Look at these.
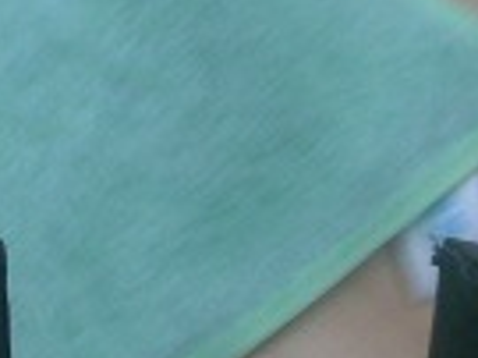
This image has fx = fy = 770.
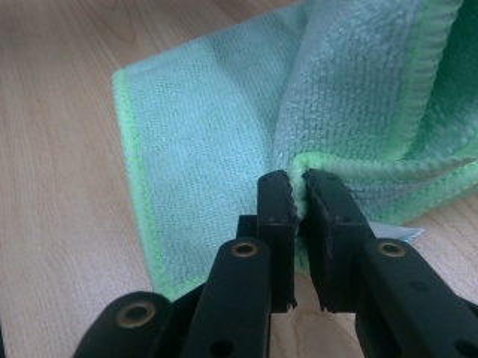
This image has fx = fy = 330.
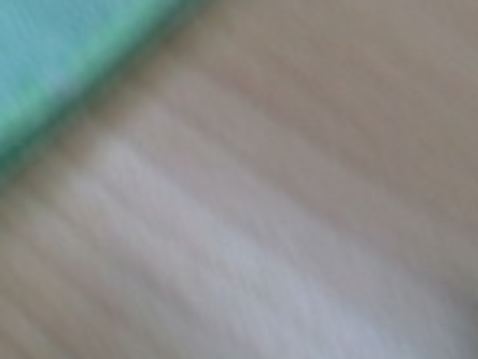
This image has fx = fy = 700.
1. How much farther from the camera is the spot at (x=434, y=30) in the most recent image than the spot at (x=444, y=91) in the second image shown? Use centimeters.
4.9 cm
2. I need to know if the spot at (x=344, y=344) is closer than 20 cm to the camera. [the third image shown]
yes
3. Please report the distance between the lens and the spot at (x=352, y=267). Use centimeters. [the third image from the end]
16.5 cm
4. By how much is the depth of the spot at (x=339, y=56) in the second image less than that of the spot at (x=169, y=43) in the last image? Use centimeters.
5.1 cm
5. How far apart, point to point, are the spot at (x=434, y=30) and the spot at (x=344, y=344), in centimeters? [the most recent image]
6.7 cm
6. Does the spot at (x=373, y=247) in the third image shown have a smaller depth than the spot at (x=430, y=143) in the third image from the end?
yes
